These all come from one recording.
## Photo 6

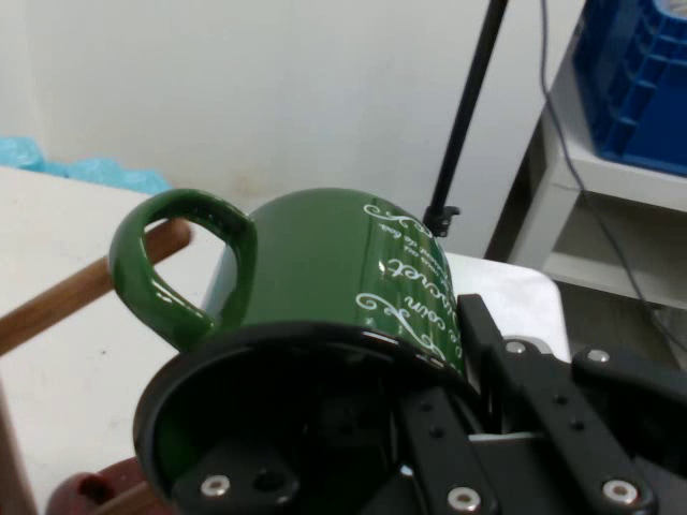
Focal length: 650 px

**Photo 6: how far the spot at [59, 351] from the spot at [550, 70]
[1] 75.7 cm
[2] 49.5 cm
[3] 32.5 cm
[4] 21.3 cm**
1

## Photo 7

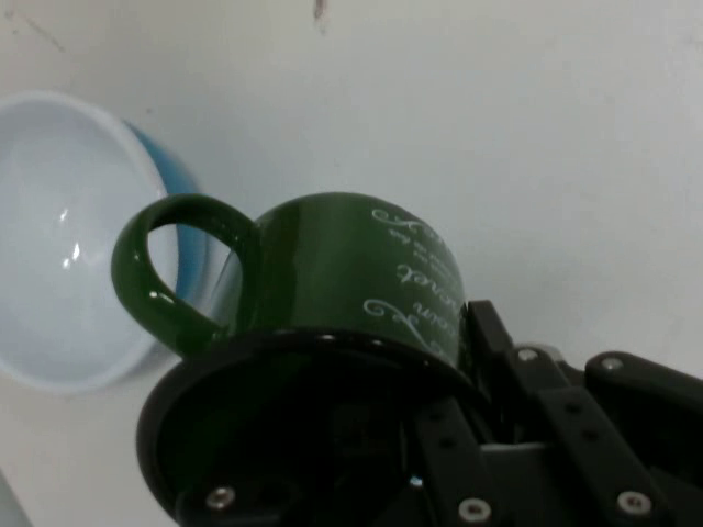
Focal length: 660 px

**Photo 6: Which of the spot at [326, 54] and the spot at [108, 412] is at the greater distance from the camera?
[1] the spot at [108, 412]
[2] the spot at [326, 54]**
2

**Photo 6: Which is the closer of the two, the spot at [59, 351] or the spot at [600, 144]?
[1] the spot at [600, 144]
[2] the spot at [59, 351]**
2

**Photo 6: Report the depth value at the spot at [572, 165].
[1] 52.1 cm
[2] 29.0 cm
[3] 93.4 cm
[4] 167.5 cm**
3

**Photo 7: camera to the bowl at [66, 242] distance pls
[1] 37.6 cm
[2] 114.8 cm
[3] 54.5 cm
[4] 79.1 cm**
1

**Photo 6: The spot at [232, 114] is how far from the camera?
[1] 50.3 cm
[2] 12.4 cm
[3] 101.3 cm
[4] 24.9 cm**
3

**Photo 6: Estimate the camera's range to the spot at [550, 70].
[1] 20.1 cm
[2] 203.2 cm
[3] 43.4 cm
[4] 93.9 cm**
4

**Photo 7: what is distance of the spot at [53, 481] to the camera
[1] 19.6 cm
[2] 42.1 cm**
2

